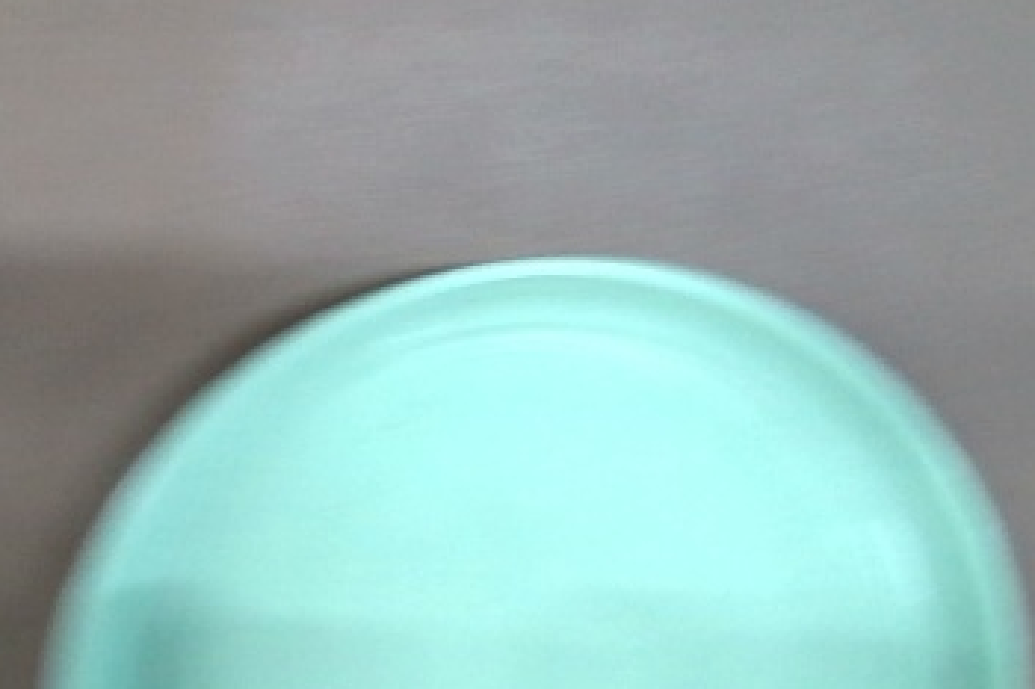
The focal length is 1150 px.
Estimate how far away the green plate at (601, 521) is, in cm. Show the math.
Real span ≈ 19.1 cm
Edge pixels: (95, 530), (1026, 683)
Span in pixels = √((1026 - 95)² + (683 - 530)²) = 943 px
Distance = focal length · real span / span in pixels = 1150 · 19.1 / 943 = 23.3 cm
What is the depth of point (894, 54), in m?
0.238
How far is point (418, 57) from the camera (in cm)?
23.0
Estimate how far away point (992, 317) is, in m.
0.249
